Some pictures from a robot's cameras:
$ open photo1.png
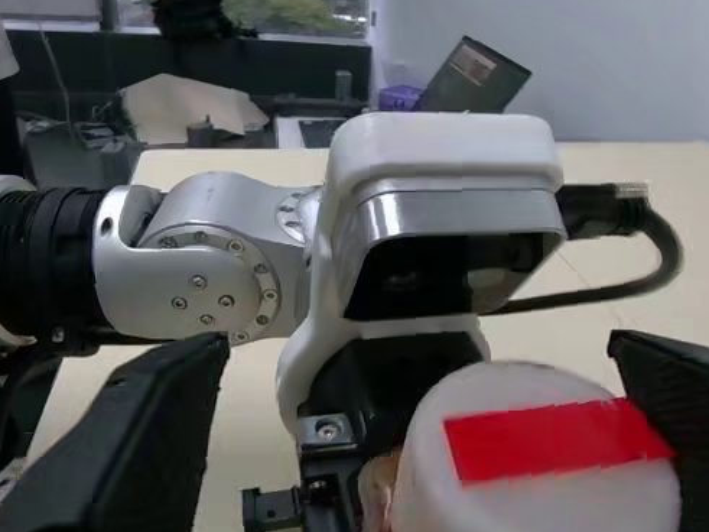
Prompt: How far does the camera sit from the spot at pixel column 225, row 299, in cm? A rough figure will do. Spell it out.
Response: Nineteen centimetres.

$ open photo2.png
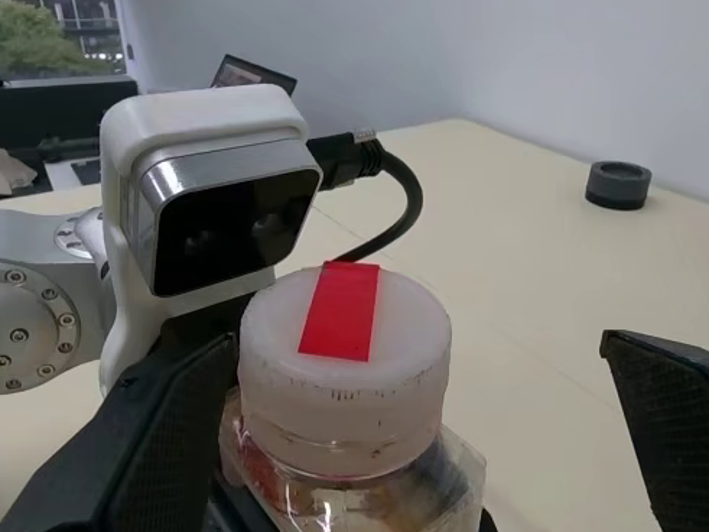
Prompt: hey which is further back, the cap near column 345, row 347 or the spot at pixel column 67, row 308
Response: The spot at pixel column 67, row 308.

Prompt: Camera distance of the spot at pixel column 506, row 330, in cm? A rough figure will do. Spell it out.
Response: Forty centimetres.

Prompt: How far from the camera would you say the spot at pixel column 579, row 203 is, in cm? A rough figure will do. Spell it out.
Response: Sixty-one centimetres.

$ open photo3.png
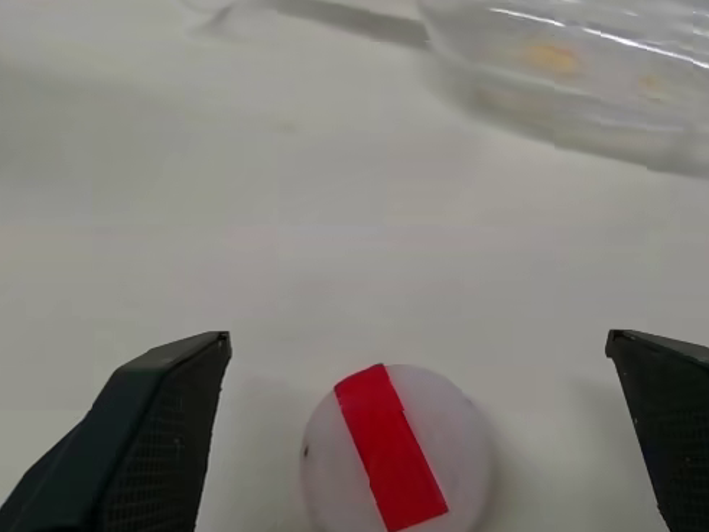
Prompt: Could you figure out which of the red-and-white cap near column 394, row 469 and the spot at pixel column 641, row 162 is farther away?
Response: The spot at pixel column 641, row 162.

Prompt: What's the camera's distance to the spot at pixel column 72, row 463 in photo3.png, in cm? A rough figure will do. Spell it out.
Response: Six centimetres.

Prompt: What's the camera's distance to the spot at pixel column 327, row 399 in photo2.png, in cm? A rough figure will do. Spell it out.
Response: Ten centimetres.

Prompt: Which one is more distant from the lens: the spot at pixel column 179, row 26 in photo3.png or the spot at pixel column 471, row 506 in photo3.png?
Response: The spot at pixel column 179, row 26 in photo3.png.

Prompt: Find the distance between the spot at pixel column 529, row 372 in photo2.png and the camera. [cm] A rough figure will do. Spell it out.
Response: Thirty-six centimetres.

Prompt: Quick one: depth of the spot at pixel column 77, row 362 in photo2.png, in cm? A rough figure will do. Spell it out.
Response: Twenty-one centimetres.

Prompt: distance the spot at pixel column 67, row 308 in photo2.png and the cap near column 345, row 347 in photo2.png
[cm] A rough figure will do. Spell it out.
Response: Thirteen centimetres.

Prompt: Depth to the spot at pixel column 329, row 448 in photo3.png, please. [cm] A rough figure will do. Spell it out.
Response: Ten centimetres.

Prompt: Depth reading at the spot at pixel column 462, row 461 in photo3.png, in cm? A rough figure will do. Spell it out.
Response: Ten centimetres.

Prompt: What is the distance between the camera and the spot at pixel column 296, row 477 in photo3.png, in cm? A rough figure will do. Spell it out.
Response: Ten centimetres.

